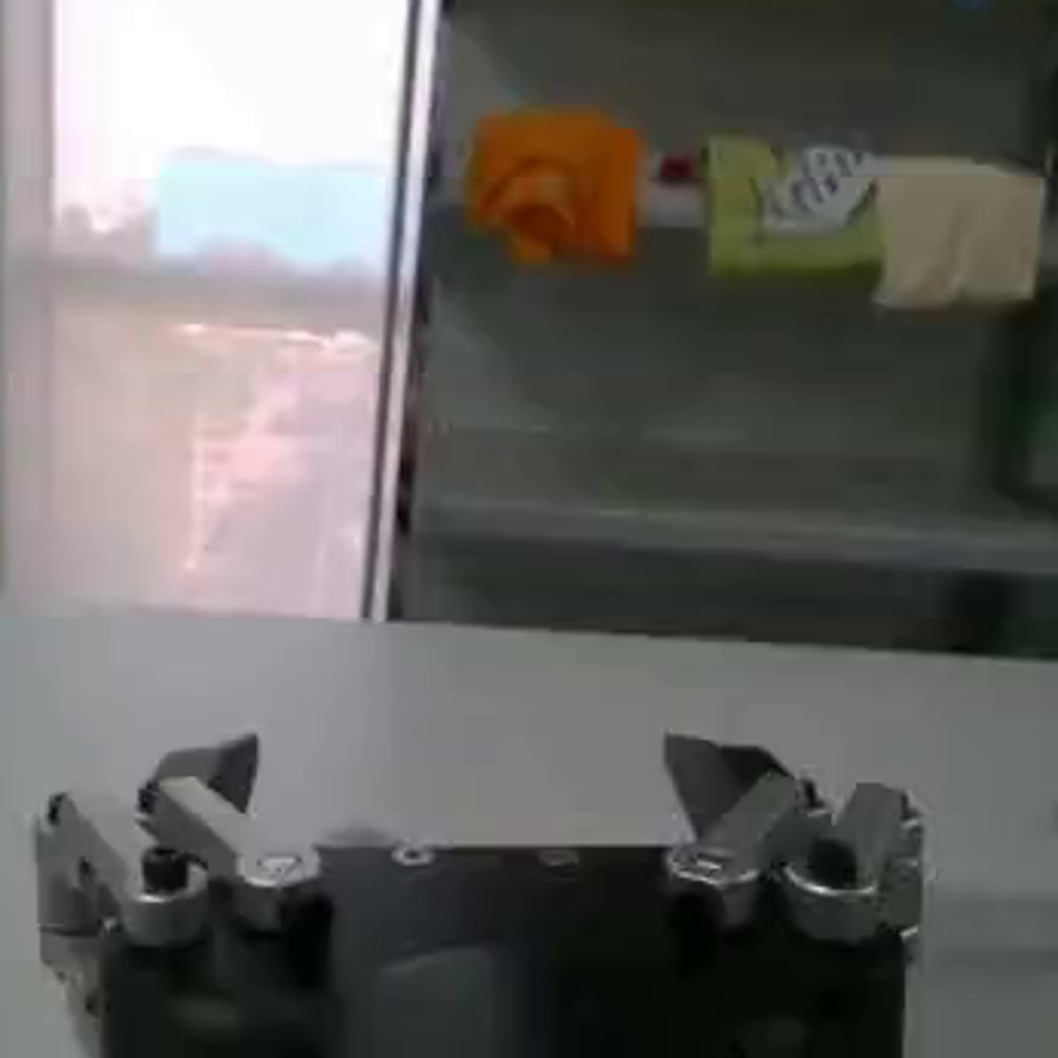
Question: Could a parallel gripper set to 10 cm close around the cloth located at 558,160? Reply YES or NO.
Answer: NO

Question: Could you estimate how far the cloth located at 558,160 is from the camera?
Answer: 104.0 cm

